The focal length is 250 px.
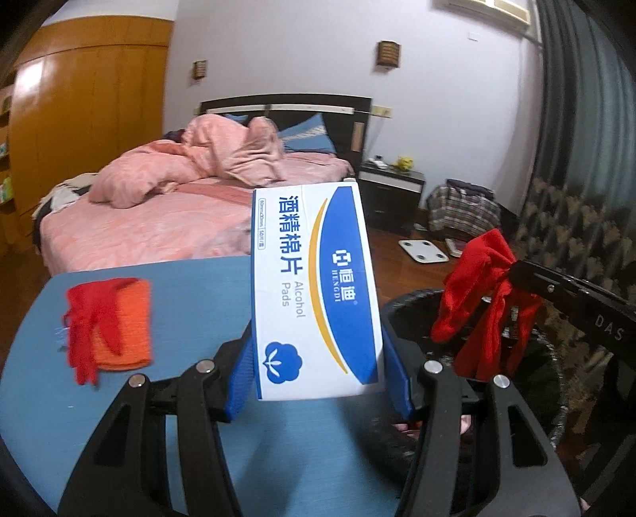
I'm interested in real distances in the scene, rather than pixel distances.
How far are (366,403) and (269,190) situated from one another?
0.213 metres

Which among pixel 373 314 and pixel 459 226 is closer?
pixel 373 314

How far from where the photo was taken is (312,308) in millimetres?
102

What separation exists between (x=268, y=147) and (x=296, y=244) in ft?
3.546

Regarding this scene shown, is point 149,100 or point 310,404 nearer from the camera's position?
point 310,404

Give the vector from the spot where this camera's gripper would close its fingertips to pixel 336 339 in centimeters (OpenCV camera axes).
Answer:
(0.7, -0.3, -3.3)

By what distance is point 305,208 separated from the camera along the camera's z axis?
0.382 feet

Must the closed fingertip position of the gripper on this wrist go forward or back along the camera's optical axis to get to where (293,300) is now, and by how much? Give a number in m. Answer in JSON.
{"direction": "back", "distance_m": 0.028}

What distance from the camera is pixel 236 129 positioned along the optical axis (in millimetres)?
1134

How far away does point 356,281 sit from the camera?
0.105m

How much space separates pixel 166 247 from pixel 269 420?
1.771 feet

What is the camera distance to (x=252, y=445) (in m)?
0.177

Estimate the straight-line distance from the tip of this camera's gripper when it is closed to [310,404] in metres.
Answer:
0.151

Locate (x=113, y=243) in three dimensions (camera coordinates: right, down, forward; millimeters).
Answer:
(-601, -53, 521)

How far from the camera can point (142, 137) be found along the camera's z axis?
7.651ft

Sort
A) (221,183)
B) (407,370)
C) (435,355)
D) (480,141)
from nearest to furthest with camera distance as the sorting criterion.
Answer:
(407,370) < (435,355) < (221,183) < (480,141)

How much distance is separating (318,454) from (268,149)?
1.134 meters

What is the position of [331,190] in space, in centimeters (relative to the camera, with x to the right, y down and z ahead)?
(0.6, -3.6, 12.0)

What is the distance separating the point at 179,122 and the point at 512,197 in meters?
3.882

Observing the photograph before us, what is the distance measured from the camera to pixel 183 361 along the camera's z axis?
0.797 ft

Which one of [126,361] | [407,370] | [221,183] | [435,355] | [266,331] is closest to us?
[407,370]

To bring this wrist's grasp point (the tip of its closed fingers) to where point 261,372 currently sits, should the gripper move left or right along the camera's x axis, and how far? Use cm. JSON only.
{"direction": "left", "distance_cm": 2.4}

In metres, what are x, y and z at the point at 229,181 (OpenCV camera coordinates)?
(-0.429, -0.380, 1.072)

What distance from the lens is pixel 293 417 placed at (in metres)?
0.211

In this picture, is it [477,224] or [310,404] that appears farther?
[477,224]

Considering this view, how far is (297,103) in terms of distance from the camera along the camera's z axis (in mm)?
1904

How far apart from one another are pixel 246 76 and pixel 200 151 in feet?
5.366
